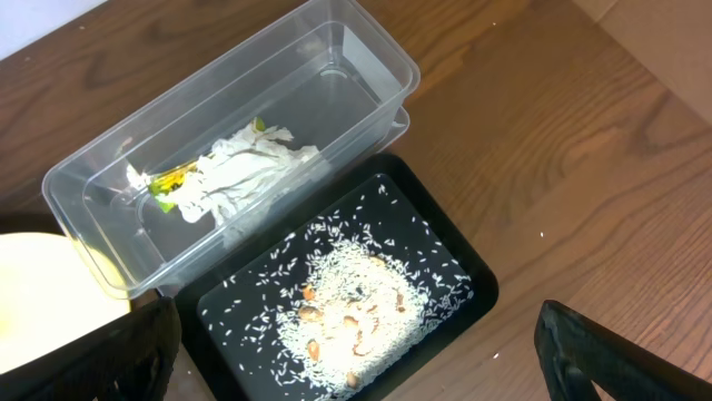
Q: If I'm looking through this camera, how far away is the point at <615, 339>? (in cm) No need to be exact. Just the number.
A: 7
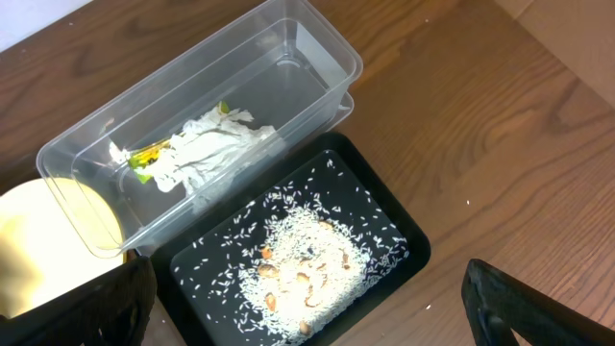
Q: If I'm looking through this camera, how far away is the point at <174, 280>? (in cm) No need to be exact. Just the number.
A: 37
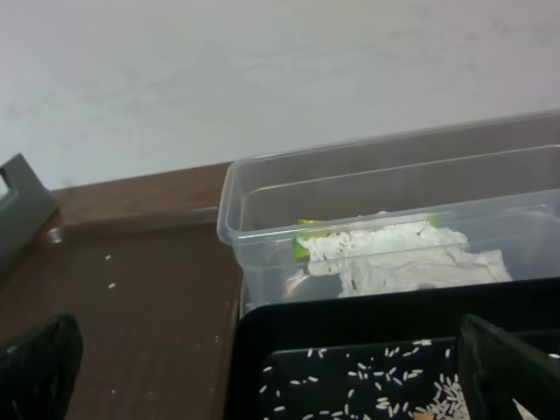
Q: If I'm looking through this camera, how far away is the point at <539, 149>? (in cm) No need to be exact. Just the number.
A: 36
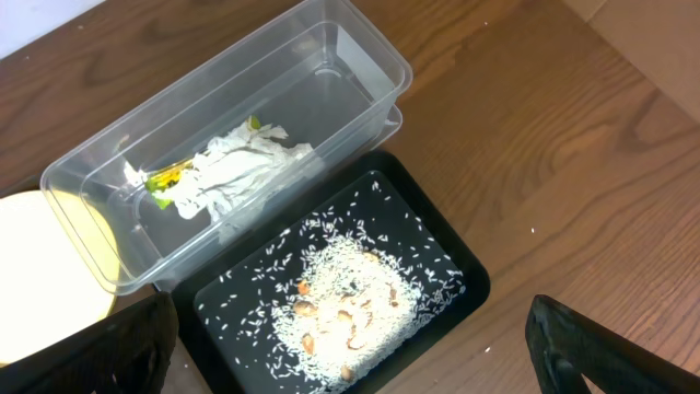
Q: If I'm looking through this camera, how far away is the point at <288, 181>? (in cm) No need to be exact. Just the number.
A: 34
